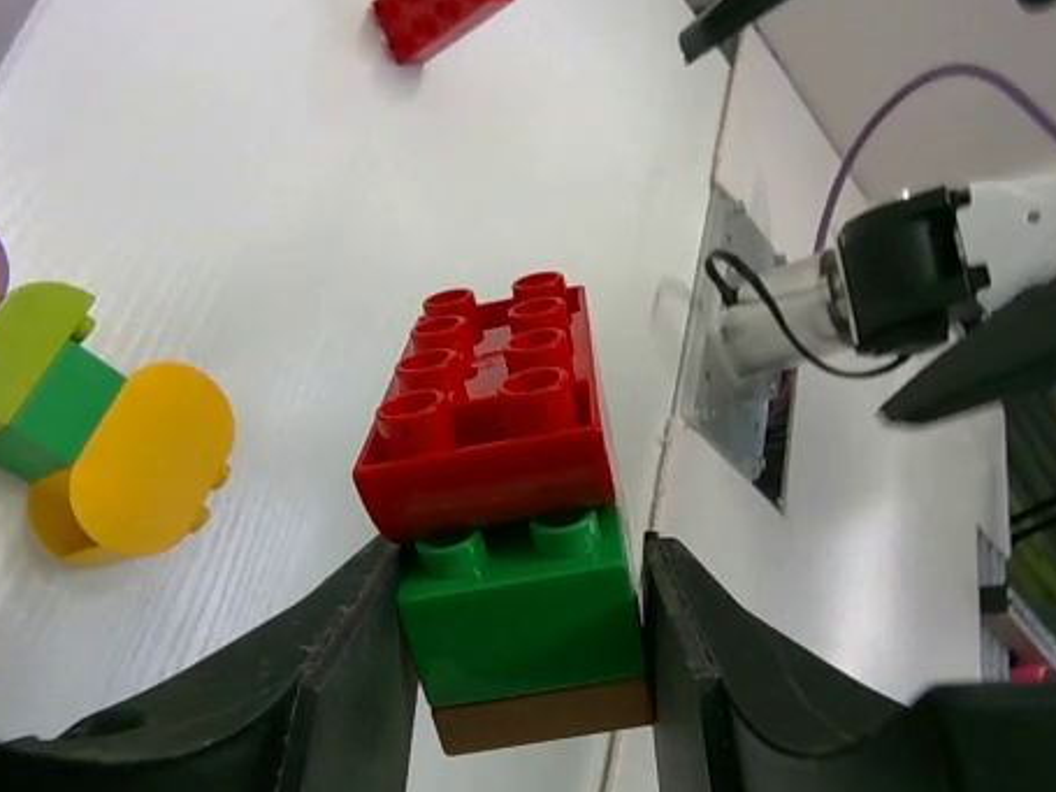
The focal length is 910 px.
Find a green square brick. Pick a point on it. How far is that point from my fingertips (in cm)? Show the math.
Where the fingertips would meet: at (533, 555), depth ≈ 14.9 cm
Green square brick: at (47, 435), depth ≈ 24.8 cm
Ahead = object depth - fingertip depth = 24.8 - 14.9 = 9.9 cm
Right of the fingertips ≈ -13.8 cm
Down from the fingertips ≈ -2.0 cm
Straight-line distance = √(ahead² + right² + down²) = √(9.9² + (-13.8)² + (-2.0)²) = 17.1 cm
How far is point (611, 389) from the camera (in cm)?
50.5
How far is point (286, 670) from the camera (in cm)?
8.4
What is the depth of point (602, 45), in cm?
57.7
